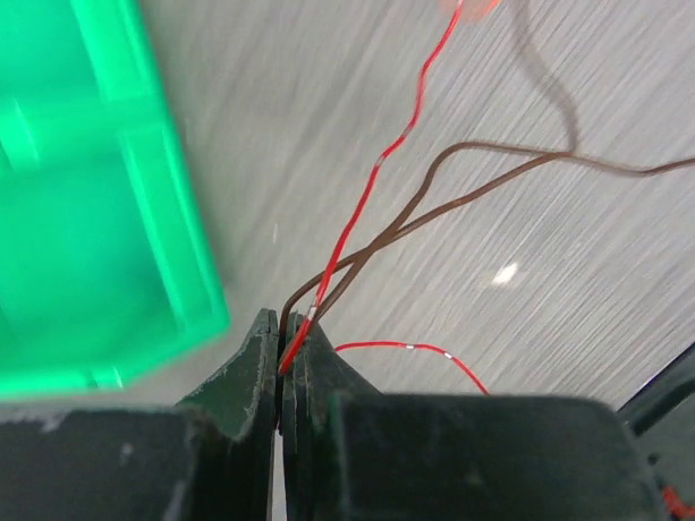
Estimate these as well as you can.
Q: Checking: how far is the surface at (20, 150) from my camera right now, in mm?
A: It's about 191 millimetres away.
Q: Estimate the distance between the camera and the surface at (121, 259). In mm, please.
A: 287 millimetres or so.
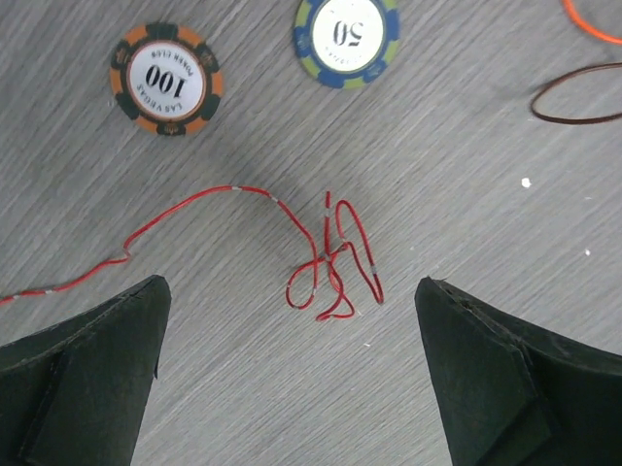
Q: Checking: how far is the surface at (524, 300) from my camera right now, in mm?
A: It's about 233 millimetres away.
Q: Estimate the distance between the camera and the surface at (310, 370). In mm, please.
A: 231 millimetres or so.
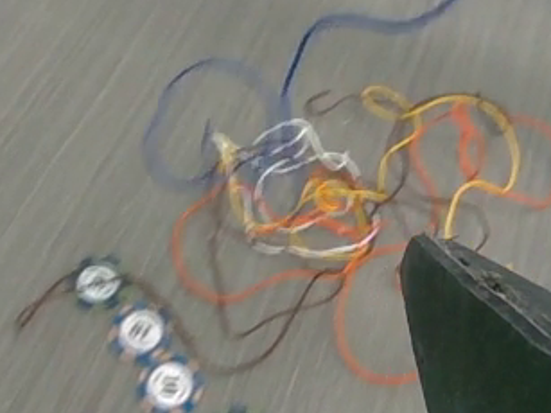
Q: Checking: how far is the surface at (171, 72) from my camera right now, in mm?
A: It's about 615 millimetres away.
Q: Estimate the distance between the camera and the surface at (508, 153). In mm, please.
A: 607 millimetres or so.
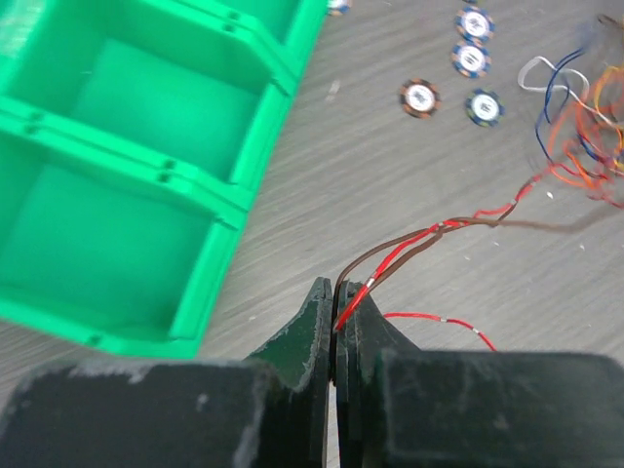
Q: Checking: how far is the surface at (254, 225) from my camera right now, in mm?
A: It's about 375 millimetres away.
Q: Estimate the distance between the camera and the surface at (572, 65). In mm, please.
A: 432 millimetres or so.
